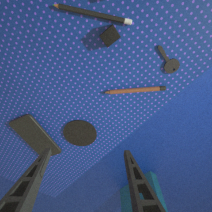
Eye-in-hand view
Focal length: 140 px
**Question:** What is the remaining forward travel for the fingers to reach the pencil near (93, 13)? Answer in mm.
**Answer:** about 174 millimetres

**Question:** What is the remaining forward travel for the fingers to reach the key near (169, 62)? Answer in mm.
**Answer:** about 171 millimetres

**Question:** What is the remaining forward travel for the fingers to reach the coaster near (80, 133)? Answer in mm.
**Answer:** about 171 millimetres

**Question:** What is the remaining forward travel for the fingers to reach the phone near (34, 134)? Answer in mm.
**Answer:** about 170 millimetres

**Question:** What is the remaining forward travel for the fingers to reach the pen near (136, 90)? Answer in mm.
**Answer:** about 165 millimetres

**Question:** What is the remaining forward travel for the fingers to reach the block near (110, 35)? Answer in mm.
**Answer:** about 162 millimetres

